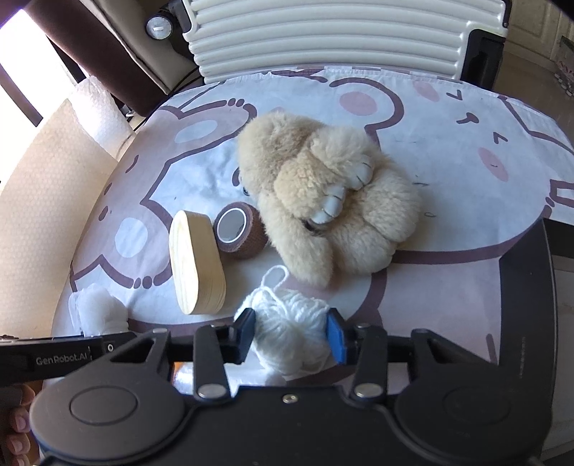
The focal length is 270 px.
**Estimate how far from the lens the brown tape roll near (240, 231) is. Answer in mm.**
202 mm

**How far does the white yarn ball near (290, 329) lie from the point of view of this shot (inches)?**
5 in

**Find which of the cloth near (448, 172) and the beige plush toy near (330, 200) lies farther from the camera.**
The cloth

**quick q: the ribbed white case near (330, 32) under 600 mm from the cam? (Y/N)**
Y

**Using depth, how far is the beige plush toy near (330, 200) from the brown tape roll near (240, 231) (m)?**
0.08 m

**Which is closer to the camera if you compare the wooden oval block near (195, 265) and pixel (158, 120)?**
The wooden oval block near (195, 265)

